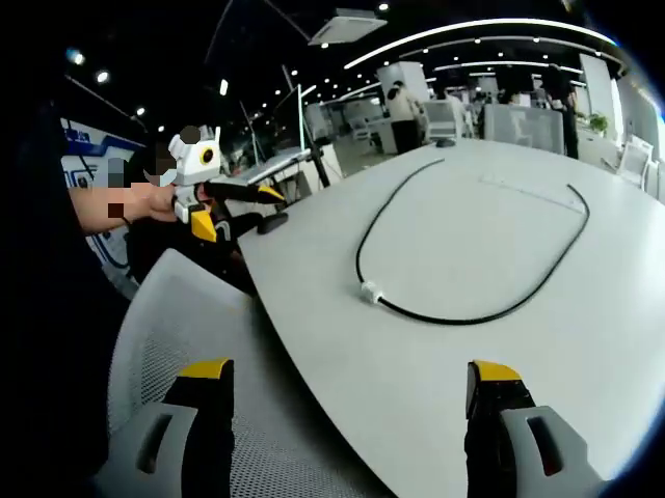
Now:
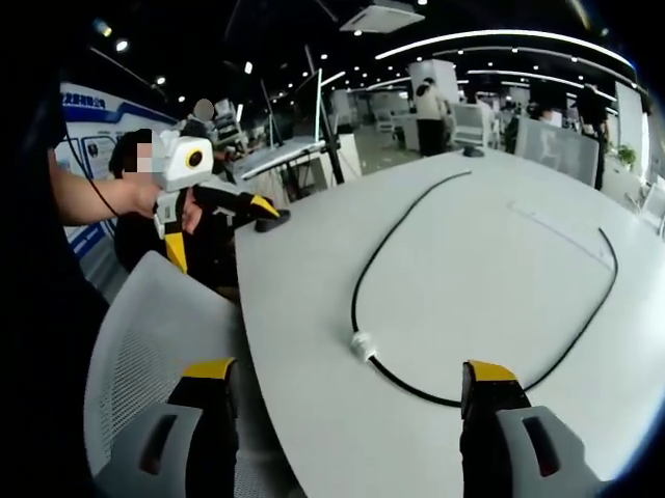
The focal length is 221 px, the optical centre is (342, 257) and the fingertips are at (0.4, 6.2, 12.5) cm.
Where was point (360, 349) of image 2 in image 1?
[369, 294]
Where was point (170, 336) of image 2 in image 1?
[194, 320]
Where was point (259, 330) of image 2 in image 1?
[276, 303]
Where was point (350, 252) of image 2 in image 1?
[347, 232]
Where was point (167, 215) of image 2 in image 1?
[189, 200]
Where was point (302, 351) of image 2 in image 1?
[318, 307]
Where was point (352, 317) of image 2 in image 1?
[358, 273]
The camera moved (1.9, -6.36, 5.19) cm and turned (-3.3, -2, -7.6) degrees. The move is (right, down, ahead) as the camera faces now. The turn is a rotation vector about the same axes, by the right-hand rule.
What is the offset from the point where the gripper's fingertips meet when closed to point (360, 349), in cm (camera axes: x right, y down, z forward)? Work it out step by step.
In image 1: (369, 294)
Lens distortion: too large to triangulate
Depth: about 21.8 cm
Right of the camera: about 2.0 cm
Down from the camera: about 9.8 cm
Offset = (right, down, depth) - fingertips = (2.0, 9.8, 21.8) - (0.4, 6.2, 12.5) = (1.6, 3.6, 9.3) cm
Would closing now pinch that exact spot? no
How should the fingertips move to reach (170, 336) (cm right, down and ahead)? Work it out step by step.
In image 1: (194, 320)
Lens distortion: too large to triangulate
Depth: about 21.4 cm
Right of the camera: about -22.9 cm
Down from the camera: about 10.6 cm
Offset = (right, down, depth) - fingertips = (-22.9, 10.6, 21.4) - (0.4, 6.2, 12.5) = (-23.3, 4.4, 8.9) cm
Would closing now pinch that exact spot? no
